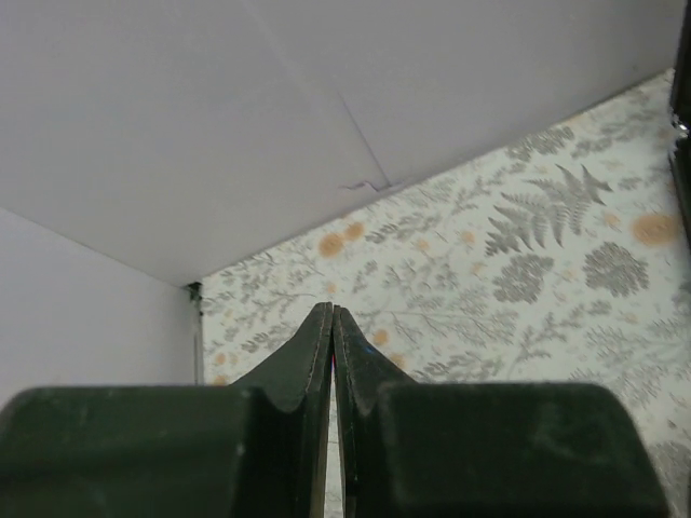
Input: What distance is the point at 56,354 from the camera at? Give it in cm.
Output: In camera coordinates, the point at 56,354 has a depth of 49.4 centimeters.
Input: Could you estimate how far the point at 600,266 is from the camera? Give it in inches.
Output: Seen from the camera, the point at 600,266 lies at a depth of 17.8 inches.
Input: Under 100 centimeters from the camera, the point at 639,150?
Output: Yes
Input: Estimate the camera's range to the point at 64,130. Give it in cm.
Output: The distance from the camera to the point at 64,130 is 44.2 centimeters.
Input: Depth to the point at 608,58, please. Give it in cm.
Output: The point at 608,58 lies at roughly 49.3 centimeters from the camera.
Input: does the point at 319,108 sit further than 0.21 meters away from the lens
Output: Yes
